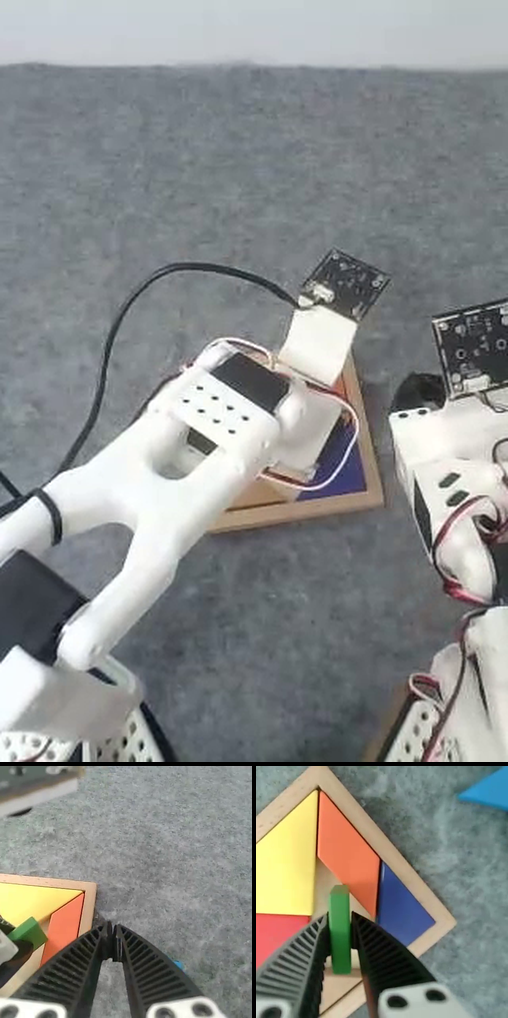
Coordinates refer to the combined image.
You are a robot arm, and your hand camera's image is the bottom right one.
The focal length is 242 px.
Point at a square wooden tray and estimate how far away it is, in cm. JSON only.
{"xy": [364, 830], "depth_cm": 13.3}
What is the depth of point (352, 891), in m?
0.139
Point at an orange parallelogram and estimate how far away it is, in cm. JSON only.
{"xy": [348, 852], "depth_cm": 13.5}
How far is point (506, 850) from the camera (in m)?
0.150
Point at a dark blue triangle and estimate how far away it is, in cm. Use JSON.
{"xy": [399, 905], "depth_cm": 14.2}
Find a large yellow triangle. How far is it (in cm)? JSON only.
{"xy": [279, 873], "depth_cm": 13.4}
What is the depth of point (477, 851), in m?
0.149
